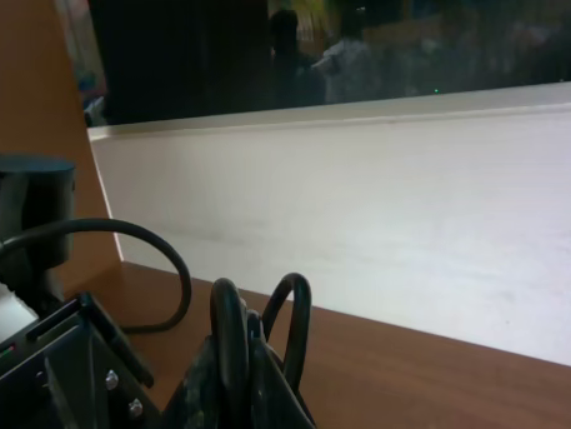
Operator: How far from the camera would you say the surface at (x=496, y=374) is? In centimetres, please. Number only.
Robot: 62.4
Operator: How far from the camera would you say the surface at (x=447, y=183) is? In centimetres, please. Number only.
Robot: 62.3
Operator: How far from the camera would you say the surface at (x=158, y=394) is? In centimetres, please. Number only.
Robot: 64.1
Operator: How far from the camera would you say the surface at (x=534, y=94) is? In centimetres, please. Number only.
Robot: 55.0
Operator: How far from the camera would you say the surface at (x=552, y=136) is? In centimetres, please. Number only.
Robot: 53.9
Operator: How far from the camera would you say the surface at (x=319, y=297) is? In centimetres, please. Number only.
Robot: 82.4
